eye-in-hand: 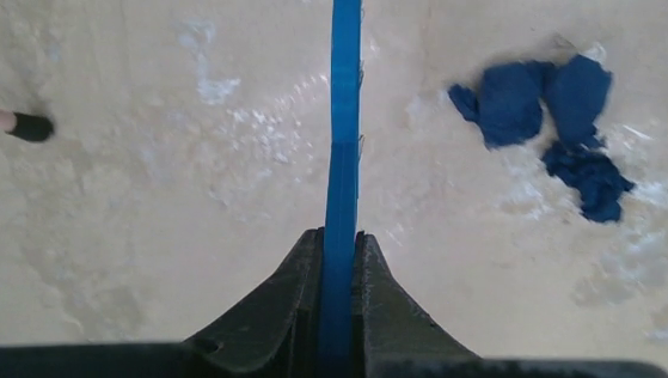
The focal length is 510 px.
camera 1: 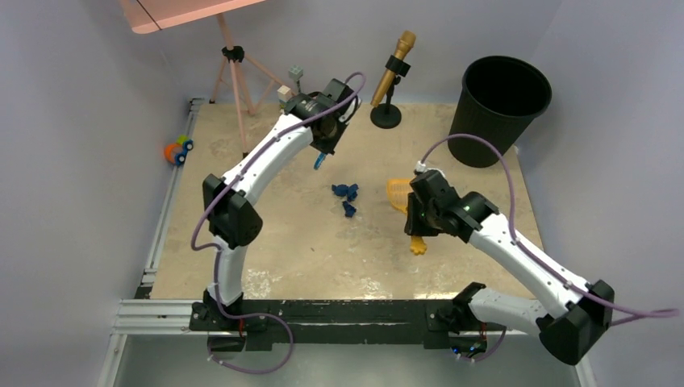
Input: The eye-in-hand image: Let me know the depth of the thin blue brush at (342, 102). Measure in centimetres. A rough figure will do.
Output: 14
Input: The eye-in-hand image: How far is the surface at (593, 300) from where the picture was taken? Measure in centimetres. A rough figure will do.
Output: 33
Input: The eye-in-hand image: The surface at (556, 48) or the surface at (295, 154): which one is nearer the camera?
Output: surface at (556, 48)
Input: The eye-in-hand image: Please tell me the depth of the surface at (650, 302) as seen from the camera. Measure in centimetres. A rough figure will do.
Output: 32
